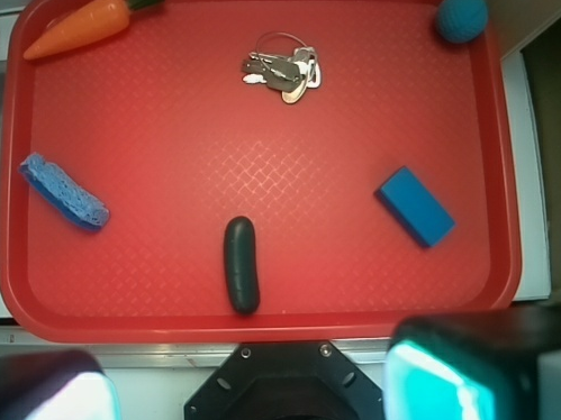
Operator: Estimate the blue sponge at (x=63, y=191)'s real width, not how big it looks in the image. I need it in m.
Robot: I'd say 0.023 m.
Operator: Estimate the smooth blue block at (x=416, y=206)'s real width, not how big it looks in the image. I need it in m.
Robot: I'd say 0.034 m.
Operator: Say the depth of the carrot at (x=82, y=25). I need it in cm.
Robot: It's 28.6 cm away.
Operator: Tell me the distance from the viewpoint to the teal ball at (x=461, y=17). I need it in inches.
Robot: 11.3 in, roughly.
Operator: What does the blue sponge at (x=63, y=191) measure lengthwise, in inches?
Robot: Maybe 2.9 in.
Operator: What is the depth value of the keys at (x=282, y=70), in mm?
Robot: Approximately 302 mm.
